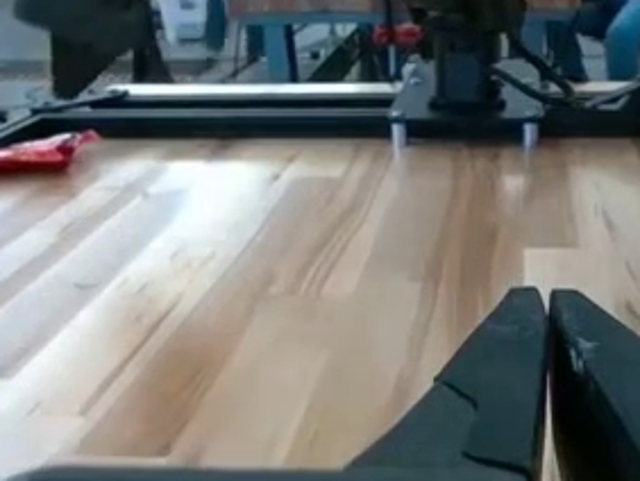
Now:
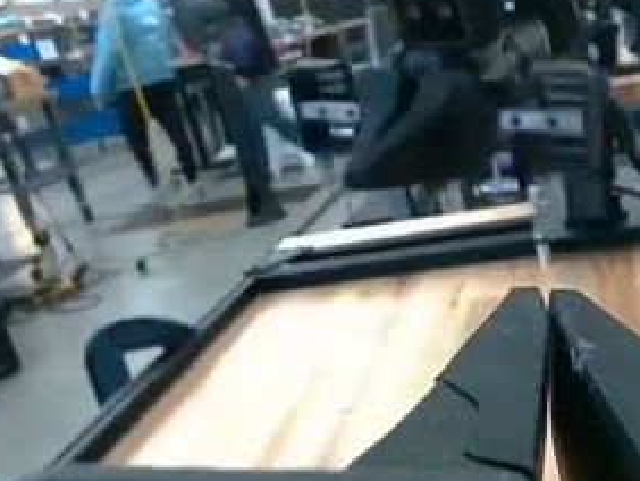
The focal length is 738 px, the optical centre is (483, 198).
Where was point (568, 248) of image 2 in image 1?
[428, 133]
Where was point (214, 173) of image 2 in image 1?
hidden
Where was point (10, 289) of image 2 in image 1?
out of view
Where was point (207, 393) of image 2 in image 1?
out of view
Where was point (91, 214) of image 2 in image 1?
out of view
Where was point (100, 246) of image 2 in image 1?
out of view
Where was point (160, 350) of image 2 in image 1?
out of view
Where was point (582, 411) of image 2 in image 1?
on the gripper
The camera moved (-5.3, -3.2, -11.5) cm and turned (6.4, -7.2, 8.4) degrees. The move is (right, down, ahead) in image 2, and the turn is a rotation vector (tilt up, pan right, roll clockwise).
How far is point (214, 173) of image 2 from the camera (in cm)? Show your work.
Match in image 1: hidden, so can't triangulate
Depth by eye ≈ 590.5 cm
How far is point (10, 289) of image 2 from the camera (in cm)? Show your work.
Match in image 1: out of view, so can't triangulate
Depth by eye ≈ 398.0 cm
